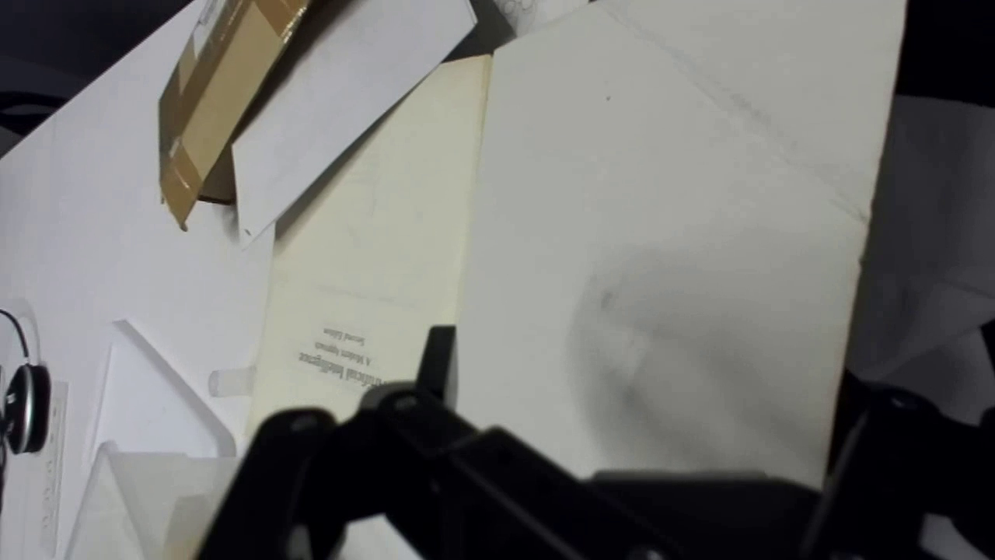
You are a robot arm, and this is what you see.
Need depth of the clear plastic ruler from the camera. 32.2 inches.
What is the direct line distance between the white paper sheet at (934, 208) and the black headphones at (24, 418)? 43.0 inches.
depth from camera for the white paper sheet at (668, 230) 8.1 inches.
